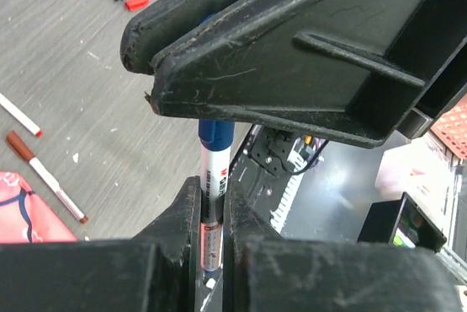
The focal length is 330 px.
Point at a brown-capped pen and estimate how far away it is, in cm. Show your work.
Position in the image: (13, 140)
Endpoints: (8, 134), (86, 222)
Apparent size = √((86 − 8)² + (222 − 134)²) = 118 px
True size ≈ 14.1 cm
Depth = focal length × true size / apparent size = 330 × 14.1 / 118 = 39.4 cm
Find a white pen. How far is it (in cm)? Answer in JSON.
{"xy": [4, 102], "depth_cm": 40.0}
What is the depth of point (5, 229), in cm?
34.1
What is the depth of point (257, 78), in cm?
7.7
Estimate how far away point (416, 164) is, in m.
0.699
